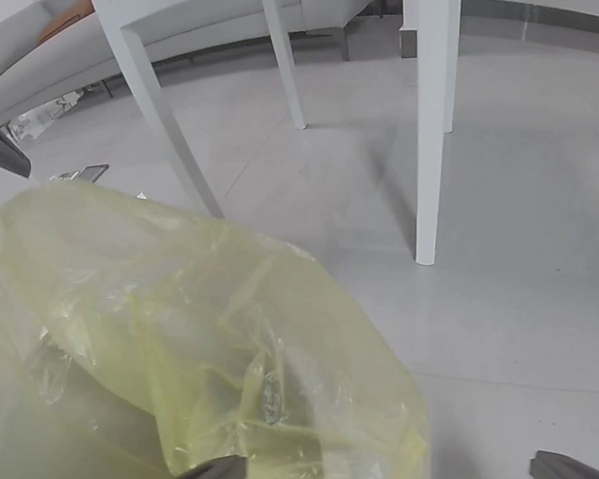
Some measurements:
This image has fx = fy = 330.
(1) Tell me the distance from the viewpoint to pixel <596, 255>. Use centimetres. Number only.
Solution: 35.5
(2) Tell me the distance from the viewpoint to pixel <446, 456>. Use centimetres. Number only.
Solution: 26.0
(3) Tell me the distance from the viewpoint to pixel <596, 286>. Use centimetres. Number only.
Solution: 32.5
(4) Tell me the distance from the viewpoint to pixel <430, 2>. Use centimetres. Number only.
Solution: 21.9
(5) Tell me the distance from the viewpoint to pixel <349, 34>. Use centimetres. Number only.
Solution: 136.3
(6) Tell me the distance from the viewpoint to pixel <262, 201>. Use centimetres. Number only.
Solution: 62.9
